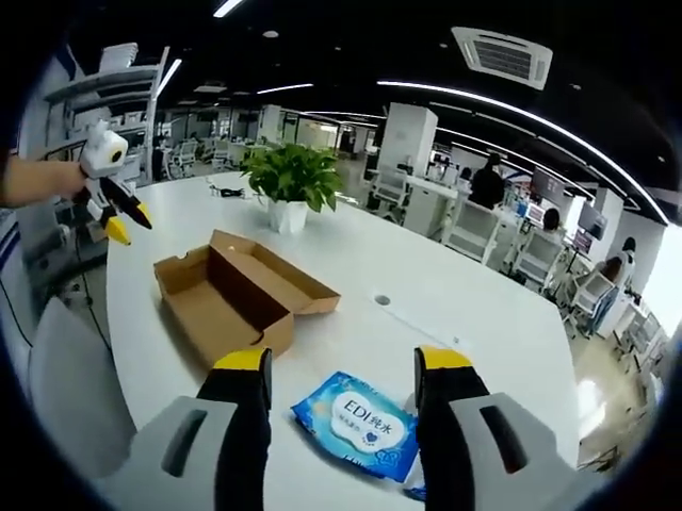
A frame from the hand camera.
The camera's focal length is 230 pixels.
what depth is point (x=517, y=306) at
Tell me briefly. The camera depth at point (x=517, y=306) is 63 cm.
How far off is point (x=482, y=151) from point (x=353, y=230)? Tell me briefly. The distance of point (x=353, y=230) from point (x=482, y=151) is about 590 cm.
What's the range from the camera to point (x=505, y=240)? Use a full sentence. Seen from the camera, point (x=505, y=240) lies at a depth of 234 cm.
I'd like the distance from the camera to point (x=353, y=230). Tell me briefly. Point (x=353, y=230) sits 94 cm from the camera.
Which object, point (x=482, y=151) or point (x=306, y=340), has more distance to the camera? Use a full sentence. As for point (x=482, y=151) and point (x=306, y=340), the farther away is point (x=482, y=151).
